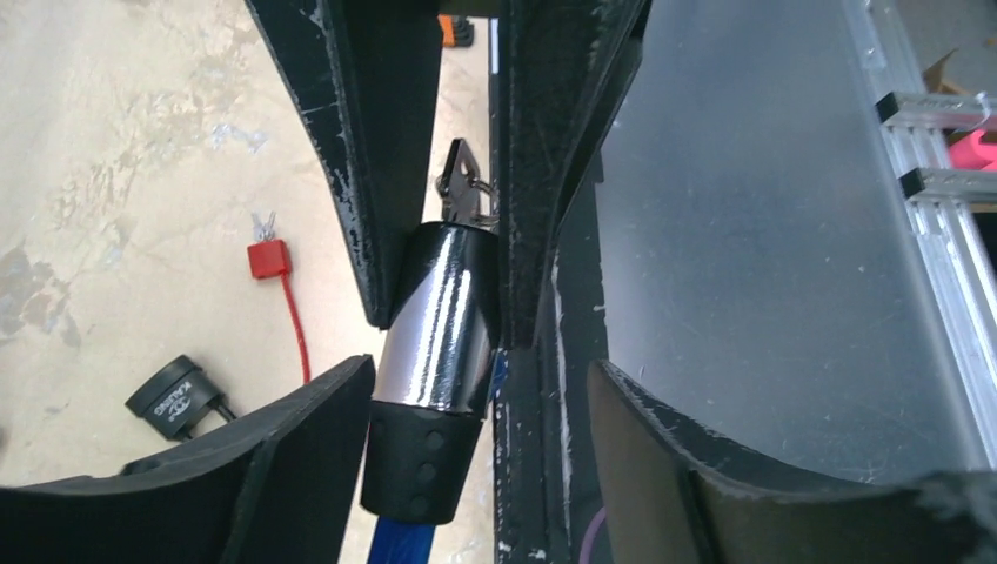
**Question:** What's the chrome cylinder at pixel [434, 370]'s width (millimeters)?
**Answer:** about 22 mm

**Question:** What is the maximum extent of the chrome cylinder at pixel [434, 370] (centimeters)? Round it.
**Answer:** about 4 cm

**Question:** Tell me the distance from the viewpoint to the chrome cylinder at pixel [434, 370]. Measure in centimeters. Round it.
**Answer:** about 10 cm

